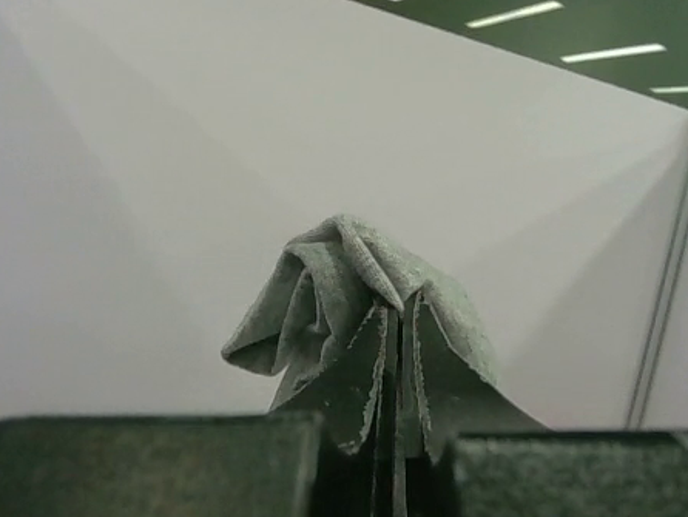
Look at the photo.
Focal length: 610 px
In the depth comparison of the spot at pixel column 654, row 275 and the spot at pixel column 258, row 122, the closer one is the spot at pixel column 258, row 122.
Seen from the camera, the spot at pixel column 511, row 493 lies at a depth of 1.2 inches.
For the spot at pixel column 600, row 428 versus the spot at pixel column 99, row 335, the deeper object is the spot at pixel column 600, row 428.
The spot at pixel column 85, row 187 appears at a camera distance of 30.3 inches.
The distance from the spot at pixel column 136, row 323 to the spot at pixel column 654, row 275 is 35.9 inches.
The spot at pixel column 511, row 493 and the spot at pixel column 600, row 428 sit about 49.4 inches from each other.
The camera's distance to the spot at pixel column 136, row 323 comes out to 32.4 inches.
The distance of the spot at pixel column 99, row 335 from the spot at pixel column 85, row 187 is about 7.5 inches.
